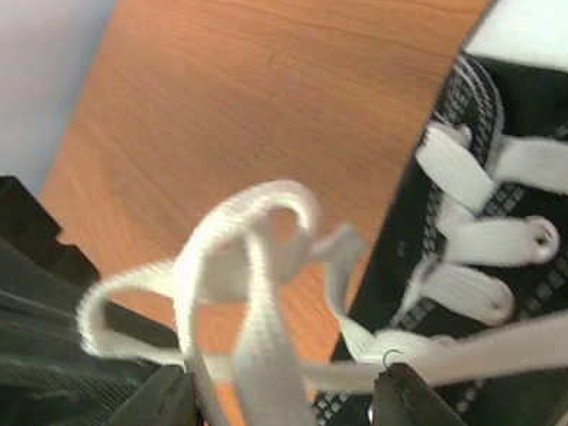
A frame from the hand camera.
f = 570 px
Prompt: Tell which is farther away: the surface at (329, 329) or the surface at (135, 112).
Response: the surface at (135, 112)

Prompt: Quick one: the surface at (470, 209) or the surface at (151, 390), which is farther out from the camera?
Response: the surface at (470, 209)

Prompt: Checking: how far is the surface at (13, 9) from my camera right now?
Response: 58.1 centimetres

